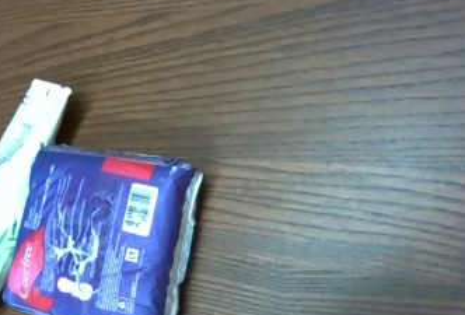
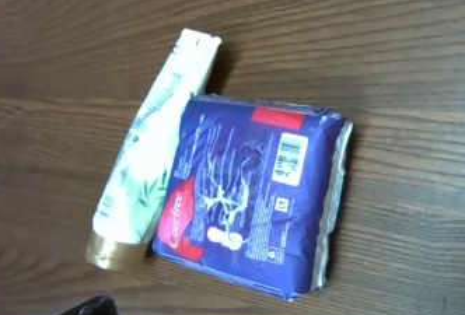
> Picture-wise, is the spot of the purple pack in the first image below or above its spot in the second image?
Below
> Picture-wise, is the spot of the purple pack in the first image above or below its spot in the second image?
Below
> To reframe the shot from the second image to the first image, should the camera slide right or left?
Right
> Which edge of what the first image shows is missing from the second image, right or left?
Right
